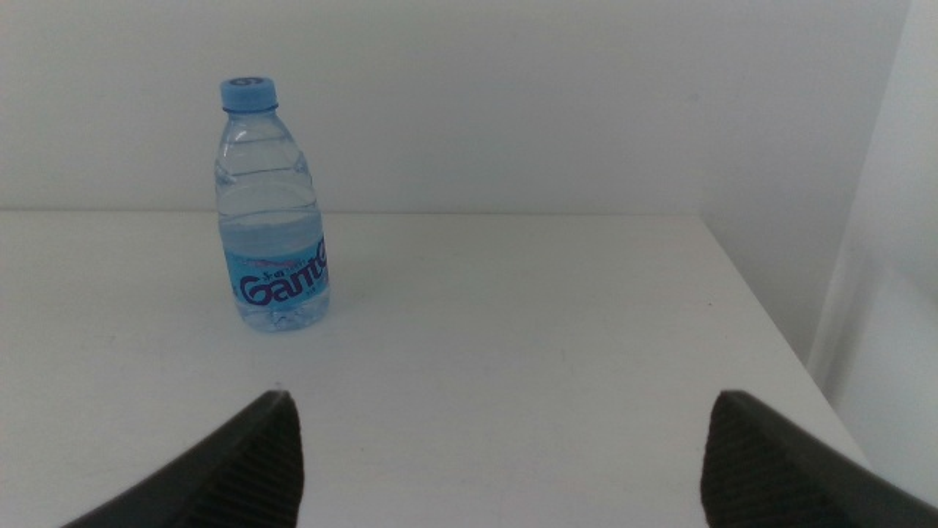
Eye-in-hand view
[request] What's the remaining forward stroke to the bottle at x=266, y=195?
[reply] 12.0 inches from the fingertips.
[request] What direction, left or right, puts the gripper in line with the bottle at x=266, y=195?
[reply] Looks like left.
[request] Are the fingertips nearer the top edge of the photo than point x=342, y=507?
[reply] Yes.
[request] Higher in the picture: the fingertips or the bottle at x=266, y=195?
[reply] In the picture, the bottle at x=266, y=195 appears higher than the fingertips.
